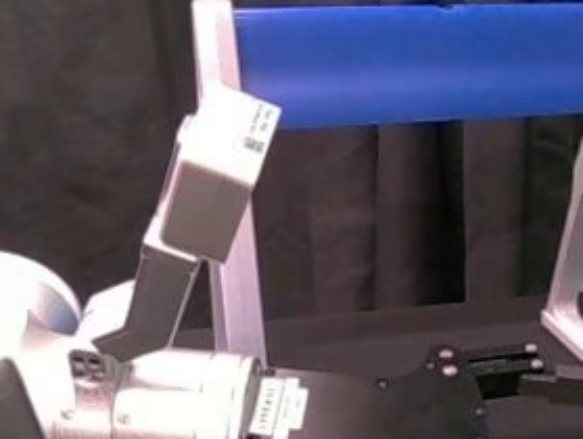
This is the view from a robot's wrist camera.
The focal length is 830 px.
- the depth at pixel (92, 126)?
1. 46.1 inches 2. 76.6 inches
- 1. 46.1 inches
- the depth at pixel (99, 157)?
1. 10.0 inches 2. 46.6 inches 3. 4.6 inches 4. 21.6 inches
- 2. 46.6 inches
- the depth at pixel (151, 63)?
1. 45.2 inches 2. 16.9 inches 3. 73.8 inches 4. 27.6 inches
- 1. 45.2 inches
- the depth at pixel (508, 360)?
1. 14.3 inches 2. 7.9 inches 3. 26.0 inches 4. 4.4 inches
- 1. 14.3 inches
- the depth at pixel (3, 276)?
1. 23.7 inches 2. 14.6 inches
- 2. 14.6 inches
